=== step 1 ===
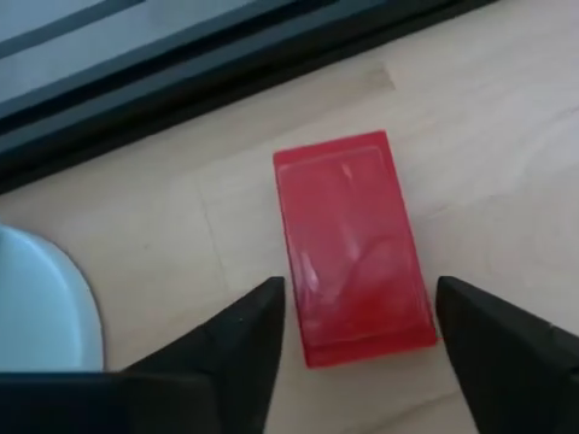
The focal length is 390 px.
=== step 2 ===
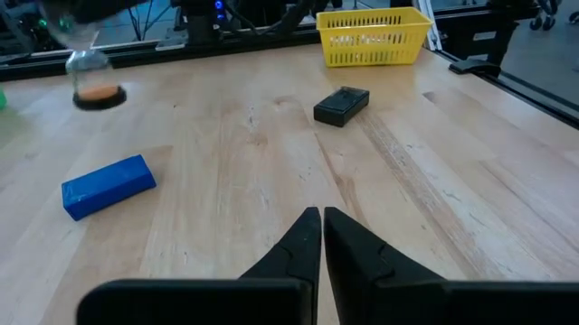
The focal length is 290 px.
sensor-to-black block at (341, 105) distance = 11.8 inches
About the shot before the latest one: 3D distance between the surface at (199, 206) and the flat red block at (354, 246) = 2.3 inches
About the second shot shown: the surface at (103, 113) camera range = 14.2 inches
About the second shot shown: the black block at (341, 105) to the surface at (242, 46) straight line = 11.6 inches
